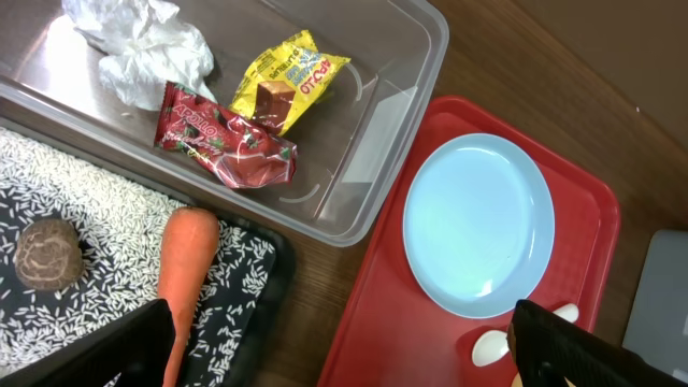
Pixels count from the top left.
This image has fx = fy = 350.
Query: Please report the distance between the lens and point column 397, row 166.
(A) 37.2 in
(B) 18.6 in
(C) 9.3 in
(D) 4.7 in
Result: (C) 9.3 in
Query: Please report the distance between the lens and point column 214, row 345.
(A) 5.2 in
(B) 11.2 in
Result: (B) 11.2 in
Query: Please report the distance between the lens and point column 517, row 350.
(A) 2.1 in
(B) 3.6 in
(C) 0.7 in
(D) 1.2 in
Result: (B) 3.6 in
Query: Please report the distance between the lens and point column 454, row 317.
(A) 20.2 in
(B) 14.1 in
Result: (B) 14.1 in
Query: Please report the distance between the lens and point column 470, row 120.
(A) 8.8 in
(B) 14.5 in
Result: (B) 14.5 in
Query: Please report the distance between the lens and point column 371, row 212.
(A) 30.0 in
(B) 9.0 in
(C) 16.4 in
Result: (B) 9.0 in
